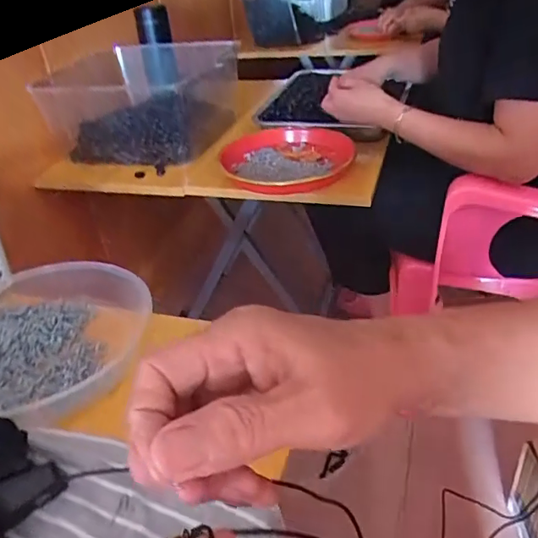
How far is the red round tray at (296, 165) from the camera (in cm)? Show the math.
Endpoints: (219, 157), (355, 157)
Real size ~ 21.9 cm
Apparent size = 355 - 219 = 136 px
Focal length ~ 520 px
Depth = focal length * real size / apparent size = 520 * 21.9 / 136 = 83.7 cm
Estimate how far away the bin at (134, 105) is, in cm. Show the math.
Endpoints: (27, 89), (237, 80)
Real size ~ 40.9 cm
Apparent size = sqrt((237 - 27)**2 + (89 - 80)**2) = 210 px
Depth = focal length * real size / apparent size = 520 * 40.9 / 210 = 101.3 cm
